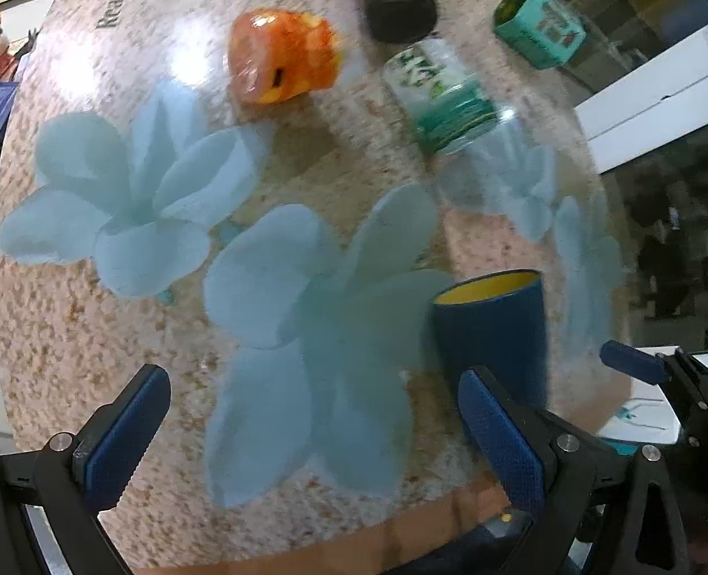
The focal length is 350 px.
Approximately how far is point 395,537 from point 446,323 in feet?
0.55

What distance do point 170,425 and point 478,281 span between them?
0.23 m

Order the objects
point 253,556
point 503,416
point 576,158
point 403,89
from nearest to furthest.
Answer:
point 503,416 → point 253,556 → point 403,89 → point 576,158

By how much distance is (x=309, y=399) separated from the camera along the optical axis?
199 millimetres

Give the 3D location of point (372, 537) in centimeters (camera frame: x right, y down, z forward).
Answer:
(1.8, 18.3, 20.4)

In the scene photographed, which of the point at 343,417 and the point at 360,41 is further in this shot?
the point at 360,41

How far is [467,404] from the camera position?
0.358 feet

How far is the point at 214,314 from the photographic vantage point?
18.4 cm

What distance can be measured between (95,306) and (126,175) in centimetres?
8.3

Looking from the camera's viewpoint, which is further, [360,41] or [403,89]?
[360,41]

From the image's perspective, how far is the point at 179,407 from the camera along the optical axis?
170 millimetres

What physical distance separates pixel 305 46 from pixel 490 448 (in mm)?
211

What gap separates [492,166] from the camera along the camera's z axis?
284mm

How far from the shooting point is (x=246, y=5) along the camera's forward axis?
8.34 inches

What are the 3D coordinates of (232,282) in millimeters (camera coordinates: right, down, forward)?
(-70, -2, 190)

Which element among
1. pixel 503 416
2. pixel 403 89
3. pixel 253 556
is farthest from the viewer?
pixel 403 89

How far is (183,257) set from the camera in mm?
180

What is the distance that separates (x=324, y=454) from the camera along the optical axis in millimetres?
199

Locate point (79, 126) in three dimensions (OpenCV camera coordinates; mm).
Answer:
(-181, -107, 156)

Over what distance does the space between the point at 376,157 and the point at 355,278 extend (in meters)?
0.09

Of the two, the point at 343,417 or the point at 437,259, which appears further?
the point at 437,259

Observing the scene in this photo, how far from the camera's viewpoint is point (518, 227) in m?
0.29

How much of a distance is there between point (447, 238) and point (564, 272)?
161 mm
